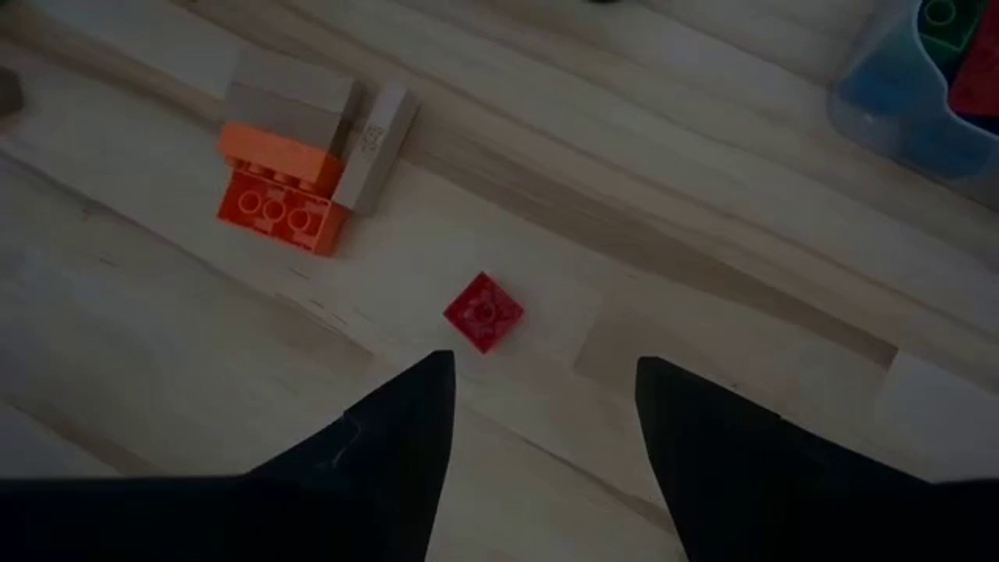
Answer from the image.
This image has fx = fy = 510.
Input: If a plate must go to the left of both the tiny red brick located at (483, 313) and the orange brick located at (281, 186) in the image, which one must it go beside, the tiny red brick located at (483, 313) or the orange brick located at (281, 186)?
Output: the orange brick
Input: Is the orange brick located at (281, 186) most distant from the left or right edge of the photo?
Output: right
